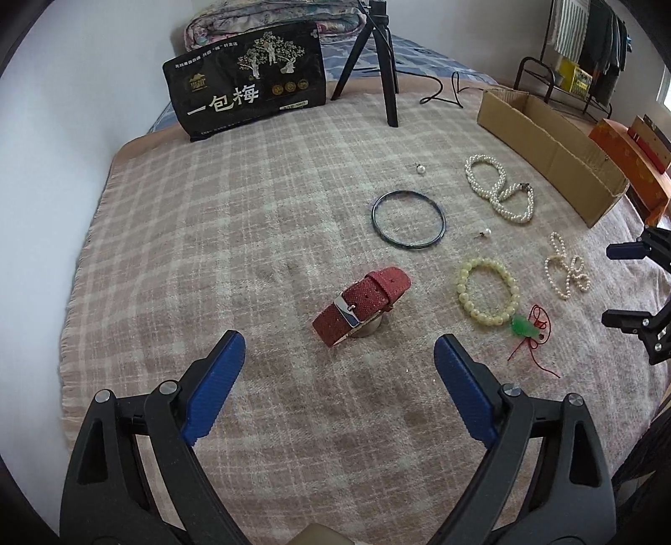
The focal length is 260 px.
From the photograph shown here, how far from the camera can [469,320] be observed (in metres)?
0.171

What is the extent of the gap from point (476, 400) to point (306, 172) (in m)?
0.251

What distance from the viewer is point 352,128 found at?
310mm

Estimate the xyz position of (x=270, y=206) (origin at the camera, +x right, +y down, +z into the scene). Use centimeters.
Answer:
(-6.3, -5.6, 23.5)

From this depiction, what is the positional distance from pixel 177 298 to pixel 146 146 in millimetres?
349

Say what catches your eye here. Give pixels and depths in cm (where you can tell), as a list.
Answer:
- black printed bag (248, 79): 28.5 cm
- plaid blanket (235, 234): 22.0 cm
- red watch (360, 300): 13.2 cm
- cream bead bracelet (488, 292)
- dark bangle (408, 219)
- black tripod (383, 57): 26.8 cm

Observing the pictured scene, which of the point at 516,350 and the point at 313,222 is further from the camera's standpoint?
the point at 313,222

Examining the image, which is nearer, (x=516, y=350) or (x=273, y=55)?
(x=516, y=350)

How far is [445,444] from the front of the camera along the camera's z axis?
12.8cm

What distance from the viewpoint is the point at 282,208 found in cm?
23.3

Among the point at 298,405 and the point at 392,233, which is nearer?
the point at 298,405

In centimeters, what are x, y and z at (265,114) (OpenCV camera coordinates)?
(-10.8, -22.7, 33.1)

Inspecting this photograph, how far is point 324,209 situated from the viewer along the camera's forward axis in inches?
9.10

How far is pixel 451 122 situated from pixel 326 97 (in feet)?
0.694

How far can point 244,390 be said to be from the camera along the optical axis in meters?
0.151

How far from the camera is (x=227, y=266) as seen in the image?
0.662 ft

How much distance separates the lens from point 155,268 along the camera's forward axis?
0.202 m

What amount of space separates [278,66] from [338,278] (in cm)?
32.2
